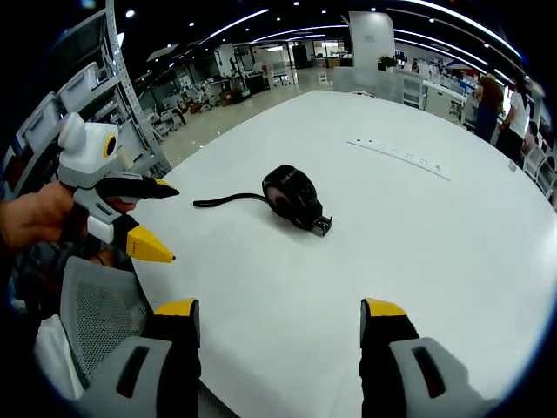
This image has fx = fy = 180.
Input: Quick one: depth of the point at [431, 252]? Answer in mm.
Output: 213 mm
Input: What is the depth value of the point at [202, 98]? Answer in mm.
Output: 4007 mm
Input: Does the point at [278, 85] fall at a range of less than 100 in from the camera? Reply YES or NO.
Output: NO
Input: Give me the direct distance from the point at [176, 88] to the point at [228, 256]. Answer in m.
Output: 6.348 m
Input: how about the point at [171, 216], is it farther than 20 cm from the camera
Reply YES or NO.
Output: YES
